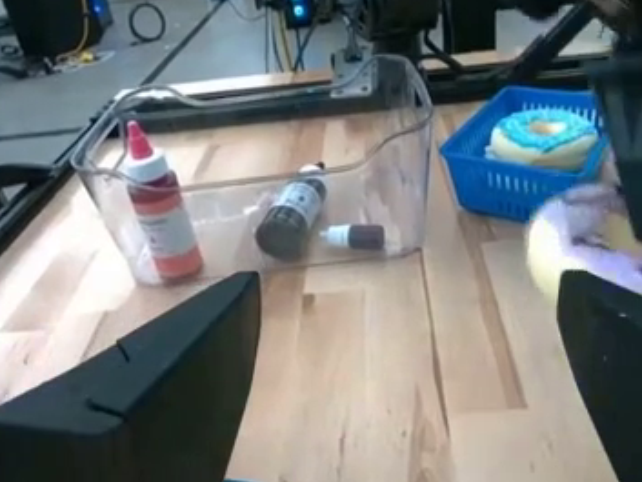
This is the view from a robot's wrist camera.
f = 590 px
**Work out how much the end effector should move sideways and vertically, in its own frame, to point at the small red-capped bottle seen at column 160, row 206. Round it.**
0.15 metres to the left, 0.09 metres down

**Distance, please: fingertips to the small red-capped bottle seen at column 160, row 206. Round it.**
approximately 0.33 metres

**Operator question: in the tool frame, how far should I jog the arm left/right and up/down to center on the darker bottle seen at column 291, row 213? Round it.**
0.06 metres to the left, 0.10 metres down

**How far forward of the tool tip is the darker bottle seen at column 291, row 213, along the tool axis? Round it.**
approximately 0.29 metres

